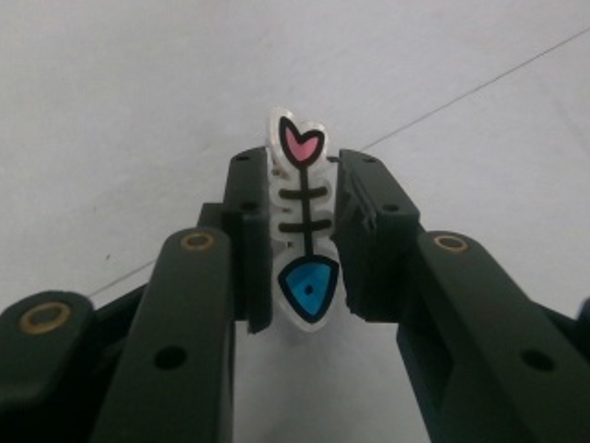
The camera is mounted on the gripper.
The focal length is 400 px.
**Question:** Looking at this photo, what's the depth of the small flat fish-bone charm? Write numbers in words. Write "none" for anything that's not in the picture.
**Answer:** ten centimetres

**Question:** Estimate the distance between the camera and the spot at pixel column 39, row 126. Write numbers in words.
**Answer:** eleven centimetres

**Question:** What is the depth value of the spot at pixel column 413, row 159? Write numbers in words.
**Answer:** thirteen centimetres

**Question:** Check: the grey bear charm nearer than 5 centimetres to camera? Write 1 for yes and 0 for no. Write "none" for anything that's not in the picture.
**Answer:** none

